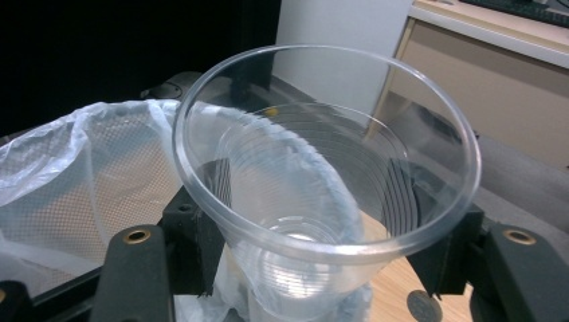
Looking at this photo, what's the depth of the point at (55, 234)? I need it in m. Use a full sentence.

Looking through the camera, the point at (55, 234) is about 0.232 m away.

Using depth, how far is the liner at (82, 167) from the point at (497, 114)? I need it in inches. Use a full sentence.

Between the liner at (82, 167) and the point at (497, 114), the distance is 57.5 in.

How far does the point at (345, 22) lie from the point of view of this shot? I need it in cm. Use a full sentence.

Measured from the camera, the point at (345, 22) is 146.1 cm away.

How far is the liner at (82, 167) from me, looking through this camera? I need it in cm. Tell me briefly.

The liner at (82, 167) sits 22.5 cm from the camera.

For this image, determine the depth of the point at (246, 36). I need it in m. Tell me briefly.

The point at (246, 36) sits 1.538 m from the camera.

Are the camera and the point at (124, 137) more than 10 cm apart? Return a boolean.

True

